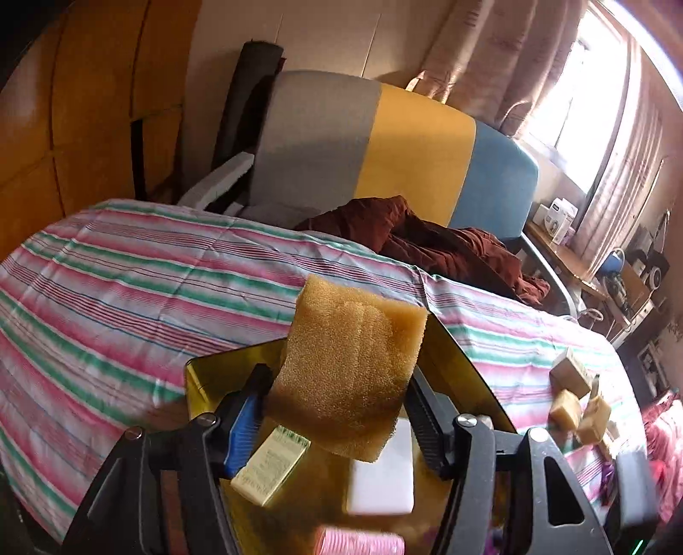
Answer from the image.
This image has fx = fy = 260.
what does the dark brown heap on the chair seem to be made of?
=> Soft fabric
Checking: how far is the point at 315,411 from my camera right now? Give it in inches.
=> About 3.8 inches.
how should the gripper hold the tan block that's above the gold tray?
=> Grip it by opposite sides with light, even pressure, in case it's soft enough to dent.
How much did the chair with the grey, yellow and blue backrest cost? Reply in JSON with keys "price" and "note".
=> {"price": null, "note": "can't tell the price from the photo"}
